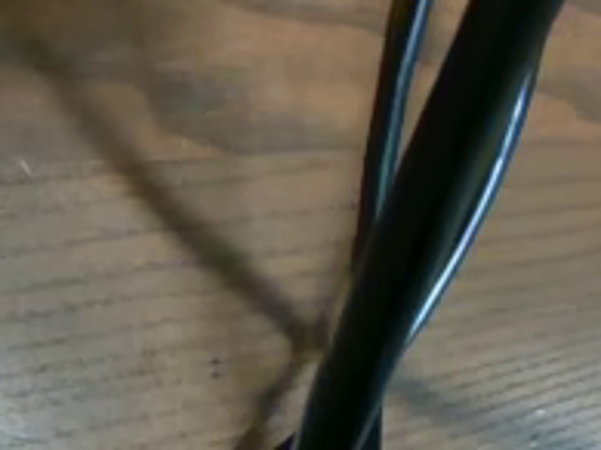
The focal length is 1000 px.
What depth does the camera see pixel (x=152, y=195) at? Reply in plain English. The estimated depth of pixel (x=152, y=195) from the camera is 15cm.
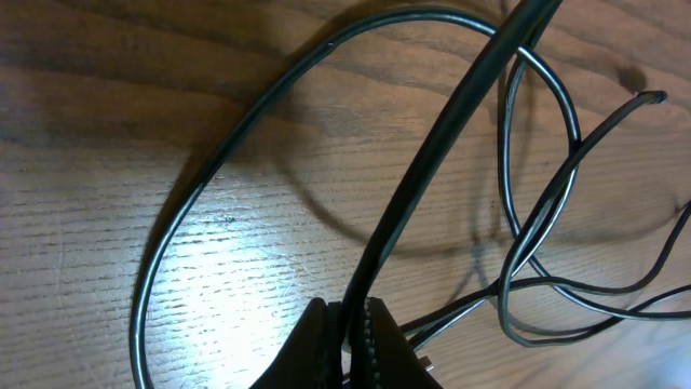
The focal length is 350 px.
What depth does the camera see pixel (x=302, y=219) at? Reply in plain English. The estimated depth of pixel (x=302, y=219) from the camera is 13cm.
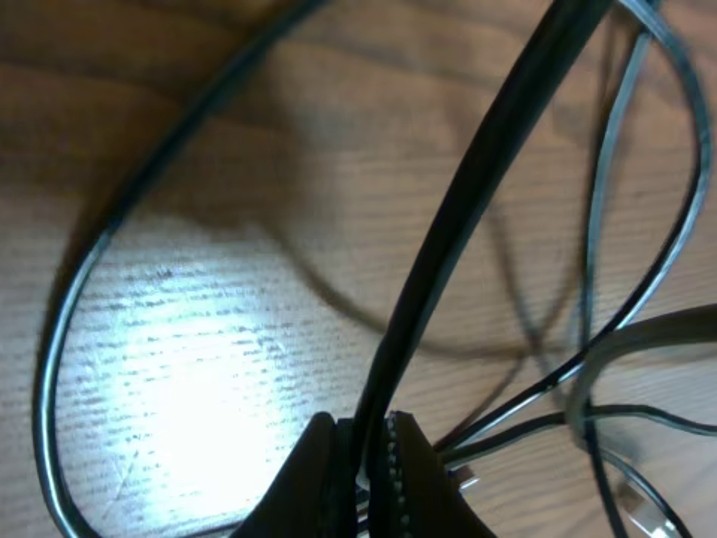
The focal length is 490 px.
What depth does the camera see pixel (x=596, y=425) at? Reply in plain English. The estimated depth of pixel (x=596, y=425) from the camera is 22cm.
